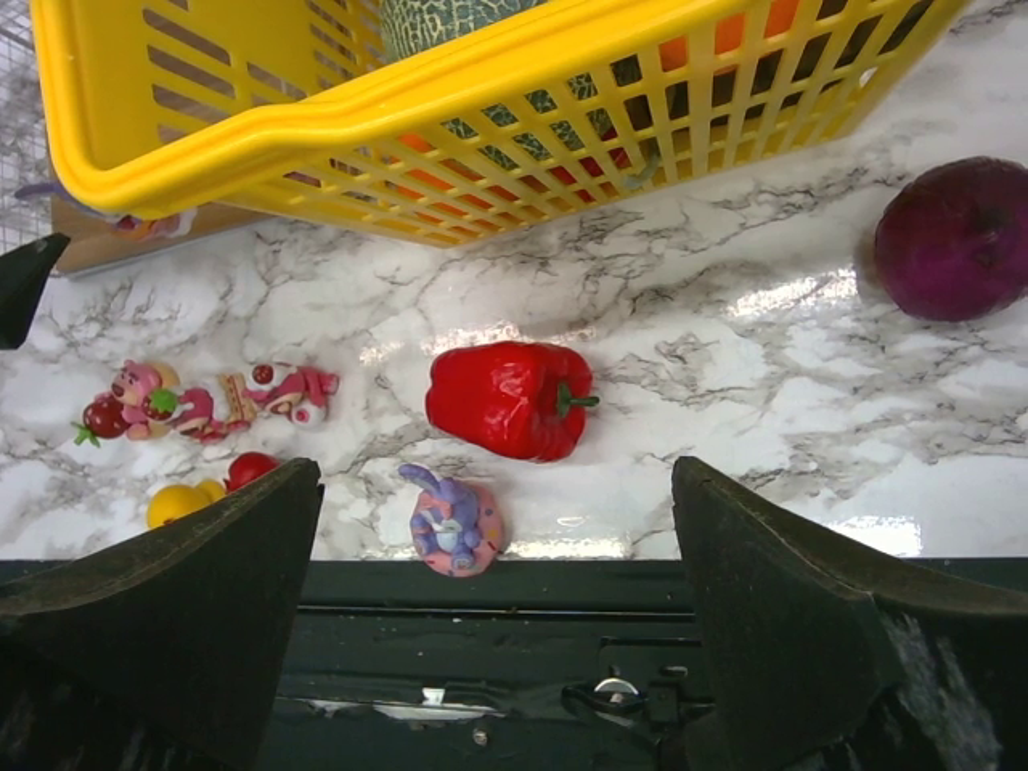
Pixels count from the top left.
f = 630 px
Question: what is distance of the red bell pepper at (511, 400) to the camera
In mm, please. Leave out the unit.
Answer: 335

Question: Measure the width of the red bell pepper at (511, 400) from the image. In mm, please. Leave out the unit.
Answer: 61

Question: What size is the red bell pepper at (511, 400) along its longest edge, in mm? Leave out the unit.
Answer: 89

